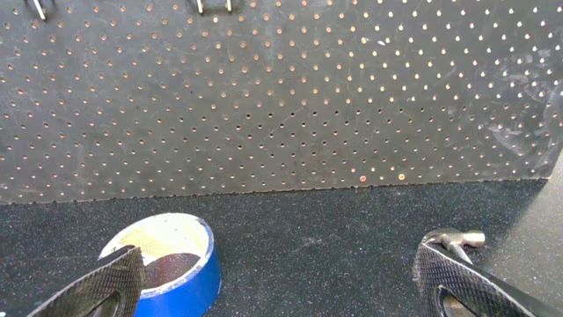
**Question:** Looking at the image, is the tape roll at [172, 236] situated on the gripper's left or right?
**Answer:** Left.

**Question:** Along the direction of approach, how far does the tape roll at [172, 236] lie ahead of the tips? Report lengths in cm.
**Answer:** 14 centimetres.

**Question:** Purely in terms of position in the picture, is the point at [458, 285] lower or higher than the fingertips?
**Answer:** Lower.

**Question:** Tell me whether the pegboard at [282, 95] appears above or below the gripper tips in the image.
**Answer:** Above.

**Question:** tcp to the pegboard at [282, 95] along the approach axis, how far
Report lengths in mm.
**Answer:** 241 millimetres.

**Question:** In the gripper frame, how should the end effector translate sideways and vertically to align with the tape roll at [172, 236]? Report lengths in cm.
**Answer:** Left: 11 centimetres; down: 13 centimetres.

